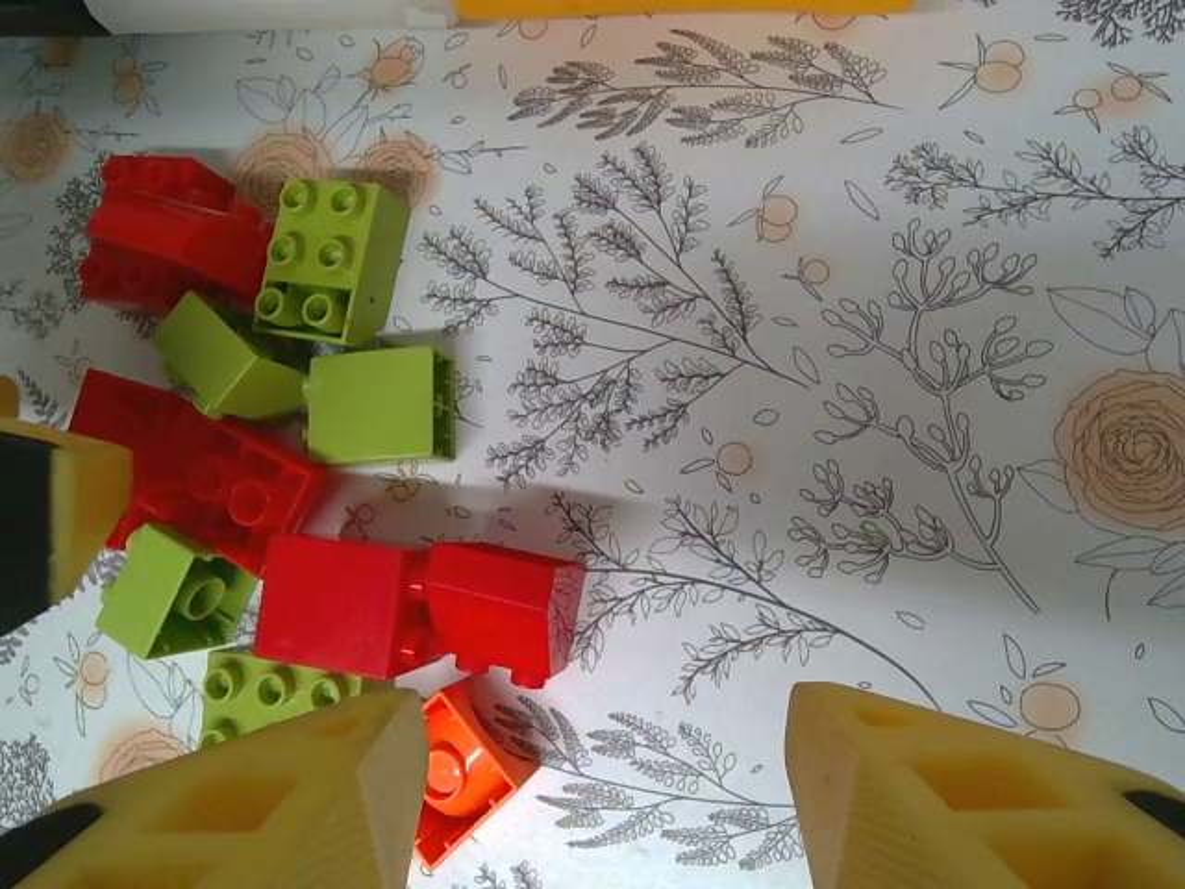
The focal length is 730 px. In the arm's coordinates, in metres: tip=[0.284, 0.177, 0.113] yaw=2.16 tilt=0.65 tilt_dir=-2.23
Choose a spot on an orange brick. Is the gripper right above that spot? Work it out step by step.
Orange brick: pixel (463, 769)
Where the gripper would land: (693, 644)
Error right in the image ≈ -0.057 m
Error up in the image ≈ -0.030 m
Image right, in the arm's axes = (cos(yaw), sin(yaw)) = (cos(2.16), sin(2.16)) = (-0.556, 0.831)
Image up, in the arm's axes = (-sin(yaw), cos(yaw)) = (-0.831, -0.556)
Move = error right * image right + error up * image up = -0.057 * (-0.556, 0.831) + (-0.030) * (-0.831, -0.556) = (0.057, -0.031) m
Target = tip + move = (0.284, 0.177) + (0.057, -0.031) = (0.341, 0.146) m
Distance to move = sqrt(0.057^2 + (-0.031)^2) = 0.065 m
Lined up (within 0.02 m)? 0.065 >= 0.02, so no
